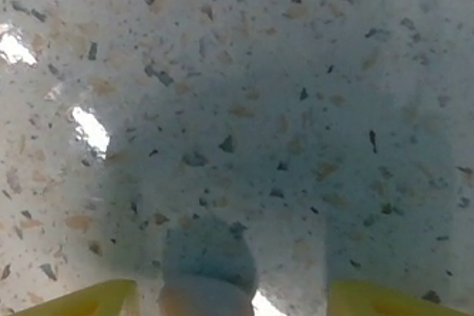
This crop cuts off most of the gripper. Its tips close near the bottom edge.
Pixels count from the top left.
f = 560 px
Q: What 3D move, in the hand's own frame, puts the fingertips on the small pale stemmed earbud at (205, 315) (mm)? Use signs: + is right and down and forward.
A: -4, 2, 0
